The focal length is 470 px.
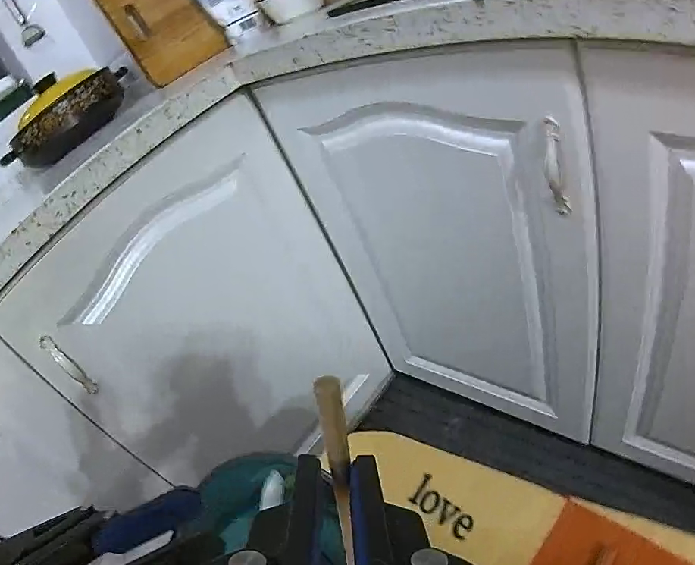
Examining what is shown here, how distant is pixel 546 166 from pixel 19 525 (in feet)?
2.548

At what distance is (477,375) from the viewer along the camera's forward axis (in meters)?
0.813

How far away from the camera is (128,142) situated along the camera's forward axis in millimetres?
498

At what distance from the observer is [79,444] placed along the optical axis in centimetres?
52.4

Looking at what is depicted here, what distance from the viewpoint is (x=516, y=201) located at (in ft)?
1.616

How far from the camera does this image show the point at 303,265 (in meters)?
0.774

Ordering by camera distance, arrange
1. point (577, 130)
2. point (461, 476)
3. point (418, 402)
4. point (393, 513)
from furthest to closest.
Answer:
point (418, 402) > point (577, 130) > point (461, 476) > point (393, 513)

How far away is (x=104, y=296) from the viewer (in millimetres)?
532

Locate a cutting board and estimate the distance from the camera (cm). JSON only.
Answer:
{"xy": [163, 4], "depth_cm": 73.6}

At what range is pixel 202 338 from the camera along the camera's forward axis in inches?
25.68

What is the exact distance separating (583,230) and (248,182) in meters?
0.455

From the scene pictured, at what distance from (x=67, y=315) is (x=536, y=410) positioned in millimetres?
737

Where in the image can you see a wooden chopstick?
[331, 422]

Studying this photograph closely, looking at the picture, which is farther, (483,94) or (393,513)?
(483,94)

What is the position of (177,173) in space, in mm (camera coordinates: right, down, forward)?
(-220, -149, 577)

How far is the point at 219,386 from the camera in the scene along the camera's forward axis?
0.687 meters

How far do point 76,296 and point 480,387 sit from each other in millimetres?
676

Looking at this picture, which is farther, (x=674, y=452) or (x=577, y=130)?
(x=674, y=452)

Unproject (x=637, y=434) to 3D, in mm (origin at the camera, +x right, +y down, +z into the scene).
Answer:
(462, 220, 607)
